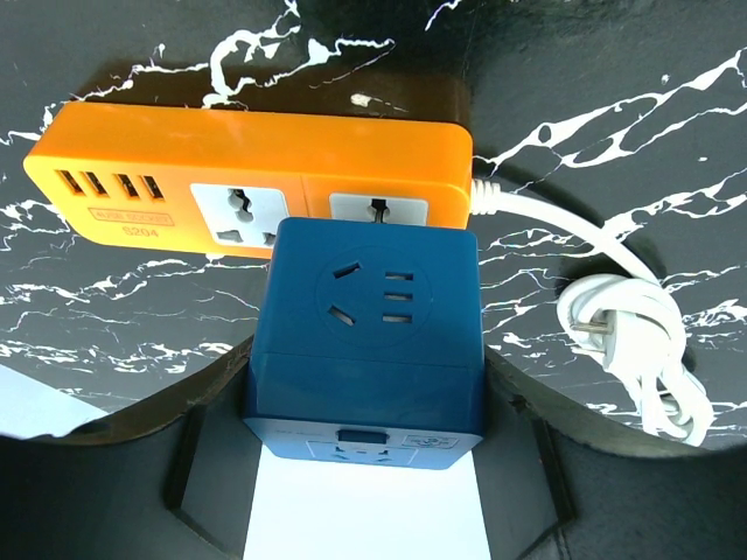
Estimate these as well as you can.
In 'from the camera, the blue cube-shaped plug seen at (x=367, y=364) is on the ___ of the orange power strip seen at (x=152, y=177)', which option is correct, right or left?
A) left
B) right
B)
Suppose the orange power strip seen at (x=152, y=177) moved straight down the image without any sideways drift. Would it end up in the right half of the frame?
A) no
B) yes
A)
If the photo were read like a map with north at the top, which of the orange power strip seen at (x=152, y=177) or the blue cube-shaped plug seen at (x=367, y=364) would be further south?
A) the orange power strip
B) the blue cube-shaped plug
B)
